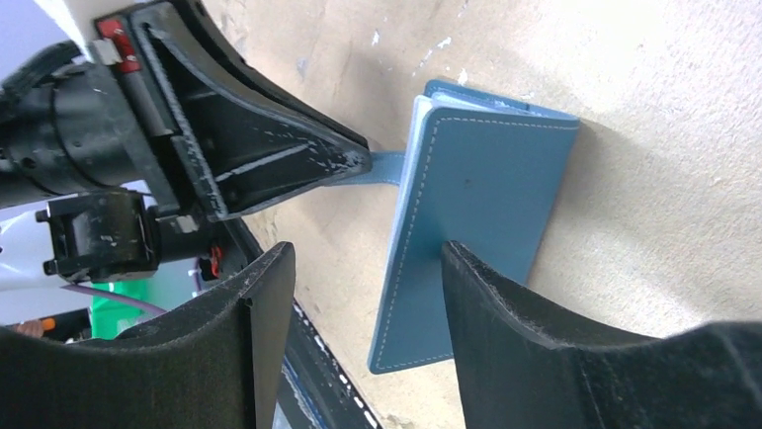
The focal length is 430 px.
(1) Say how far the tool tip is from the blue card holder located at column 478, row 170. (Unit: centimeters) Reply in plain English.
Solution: The blue card holder located at column 478, row 170 sits 4.6 cm from the gripper's fingertips.
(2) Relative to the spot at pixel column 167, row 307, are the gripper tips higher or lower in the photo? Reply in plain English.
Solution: In the photo, the gripper tips appear higher than the spot at pixel column 167, row 307.
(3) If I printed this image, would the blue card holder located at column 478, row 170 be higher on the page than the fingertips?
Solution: Yes.
